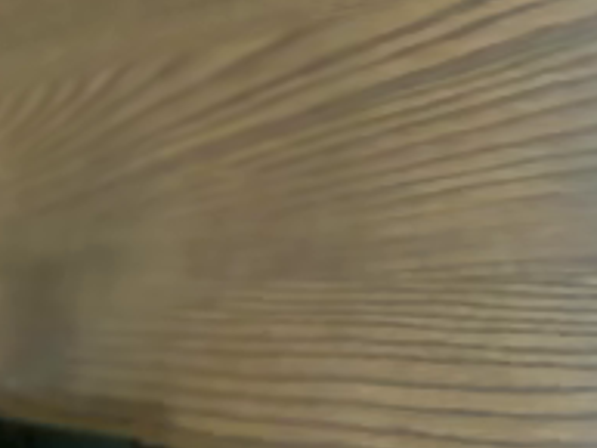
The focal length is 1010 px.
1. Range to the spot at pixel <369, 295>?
Maybe 44.1 cm.
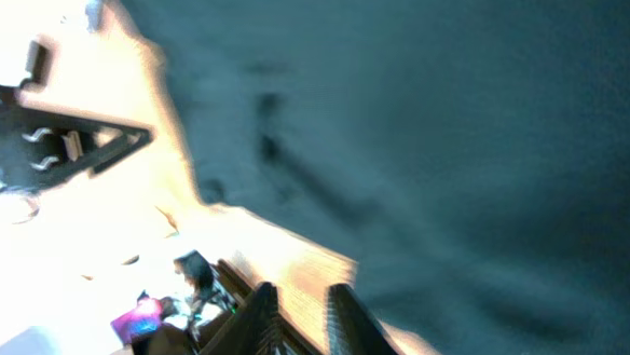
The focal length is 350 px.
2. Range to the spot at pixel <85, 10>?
Maybe 52.9 cm.
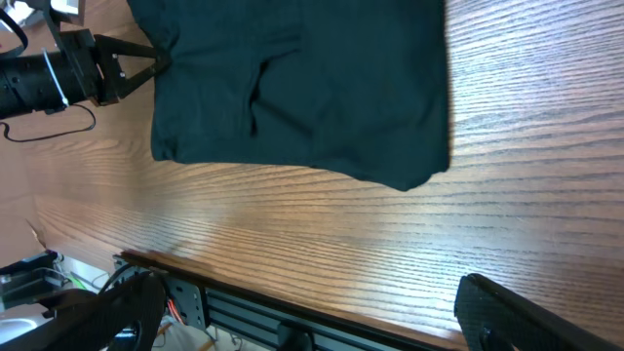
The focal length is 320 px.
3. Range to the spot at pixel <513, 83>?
Maybe 22.0 cm.
